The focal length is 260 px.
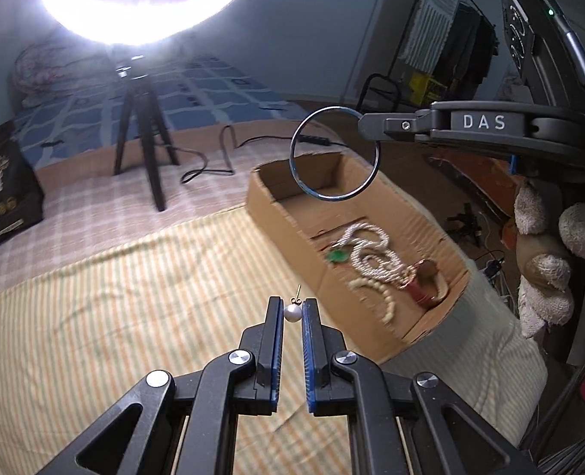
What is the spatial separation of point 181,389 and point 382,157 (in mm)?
1509

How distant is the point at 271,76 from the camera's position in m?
1.529

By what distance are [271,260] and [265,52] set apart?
1616 mm

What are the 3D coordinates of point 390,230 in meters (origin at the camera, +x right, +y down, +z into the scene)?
(0.138, -0.010, 0.357)

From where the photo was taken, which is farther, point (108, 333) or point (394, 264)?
point (394, 264)

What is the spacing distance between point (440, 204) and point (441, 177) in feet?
1.230

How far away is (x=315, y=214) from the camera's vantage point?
354mm

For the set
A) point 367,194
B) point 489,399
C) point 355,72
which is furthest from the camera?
point 355,72

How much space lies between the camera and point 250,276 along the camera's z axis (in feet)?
0.891

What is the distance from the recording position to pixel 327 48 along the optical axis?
5.024ft

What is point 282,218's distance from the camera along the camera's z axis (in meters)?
0.259

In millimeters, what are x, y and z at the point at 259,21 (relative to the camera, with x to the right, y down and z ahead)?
(-192, -1289, 1179)

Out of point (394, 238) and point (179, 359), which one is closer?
point (179, 359)

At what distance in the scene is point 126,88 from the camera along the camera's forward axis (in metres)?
0.231

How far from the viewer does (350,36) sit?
151.4 cm

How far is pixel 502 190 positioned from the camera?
116.1 cm

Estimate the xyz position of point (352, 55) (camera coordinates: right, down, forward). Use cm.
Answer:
(46.8, -140.2, 165.4)

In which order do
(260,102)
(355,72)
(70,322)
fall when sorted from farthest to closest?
(355,72) > (260,102) > (70,322)

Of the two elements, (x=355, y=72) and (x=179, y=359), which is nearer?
(x=179, y=359)

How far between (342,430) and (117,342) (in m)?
0.214

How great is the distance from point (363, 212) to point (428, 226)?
0.104m

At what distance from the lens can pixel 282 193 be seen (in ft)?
1.170

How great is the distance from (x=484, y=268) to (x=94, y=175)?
1240 mm
